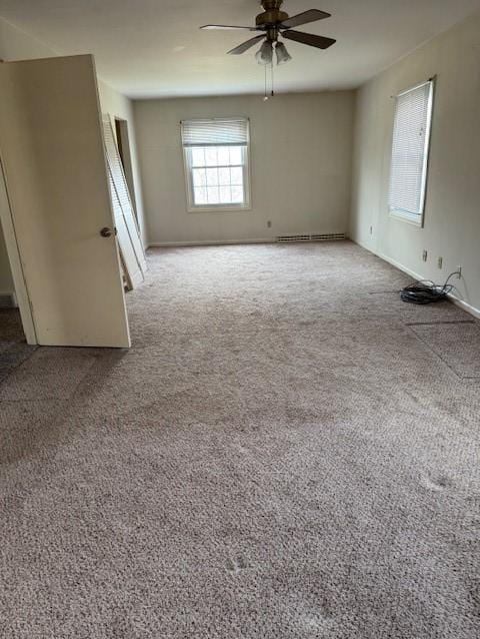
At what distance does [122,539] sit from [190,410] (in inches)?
37.0

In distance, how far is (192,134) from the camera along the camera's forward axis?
738cm

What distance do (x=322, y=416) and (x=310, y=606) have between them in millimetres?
1129

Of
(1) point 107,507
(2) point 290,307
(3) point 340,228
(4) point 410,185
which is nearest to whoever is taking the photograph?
(1) point 107,507

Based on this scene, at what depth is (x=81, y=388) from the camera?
9.27 ft

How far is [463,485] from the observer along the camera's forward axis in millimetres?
1869

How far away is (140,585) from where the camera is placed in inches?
57.9

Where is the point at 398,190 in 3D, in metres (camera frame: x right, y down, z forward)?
(1.96, -1.60, 5.51)

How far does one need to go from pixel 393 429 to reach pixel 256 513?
92cm

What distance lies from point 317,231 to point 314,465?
20.8 feet

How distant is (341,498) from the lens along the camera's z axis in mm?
1830

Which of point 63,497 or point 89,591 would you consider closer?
point 89,591

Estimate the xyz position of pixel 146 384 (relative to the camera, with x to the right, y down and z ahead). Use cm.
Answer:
(-60, 42, 286)

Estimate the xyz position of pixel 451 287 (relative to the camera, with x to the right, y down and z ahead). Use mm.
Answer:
(2022, -311, 4262)

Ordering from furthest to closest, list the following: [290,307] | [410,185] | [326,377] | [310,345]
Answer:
1. [410,185]
2. [290,307]
3. [310,345]
4. [326,377]

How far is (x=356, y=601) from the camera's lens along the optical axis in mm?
1393

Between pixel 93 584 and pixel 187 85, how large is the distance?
618cm

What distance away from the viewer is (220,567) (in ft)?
5.02

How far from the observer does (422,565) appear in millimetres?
1511

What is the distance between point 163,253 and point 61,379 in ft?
14.9

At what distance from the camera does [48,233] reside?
10.5 feet

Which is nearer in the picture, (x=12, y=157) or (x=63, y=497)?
(x=63, y=497)

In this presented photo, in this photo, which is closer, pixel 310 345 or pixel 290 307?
pixel 310 345
